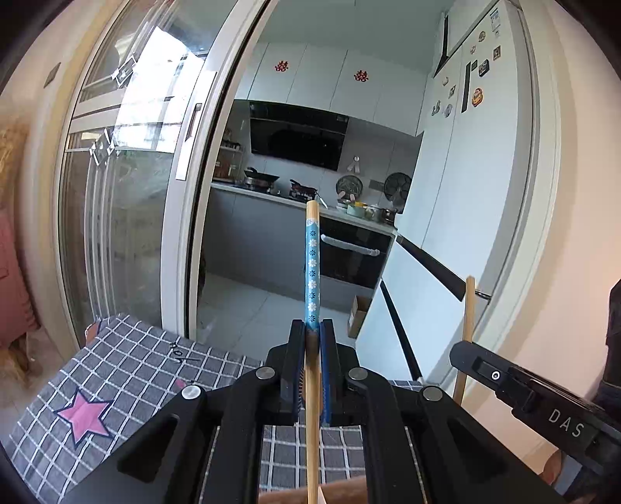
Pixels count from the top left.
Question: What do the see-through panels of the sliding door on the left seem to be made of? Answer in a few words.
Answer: Clear glass

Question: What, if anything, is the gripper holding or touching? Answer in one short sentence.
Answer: The gripper is holding an upright wooden stick with a blue patterned band.

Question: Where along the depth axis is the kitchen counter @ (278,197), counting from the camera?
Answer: 1768 mm

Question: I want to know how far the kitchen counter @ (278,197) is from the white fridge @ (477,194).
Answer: 1474 mm

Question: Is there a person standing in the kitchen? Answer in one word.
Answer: No

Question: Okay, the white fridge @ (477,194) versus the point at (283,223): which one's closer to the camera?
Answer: The white fridge @ (477,194)

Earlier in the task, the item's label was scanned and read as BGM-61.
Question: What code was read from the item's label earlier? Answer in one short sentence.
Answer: The label read BGM-61.

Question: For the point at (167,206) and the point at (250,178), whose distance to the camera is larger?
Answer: The point at (250,178)

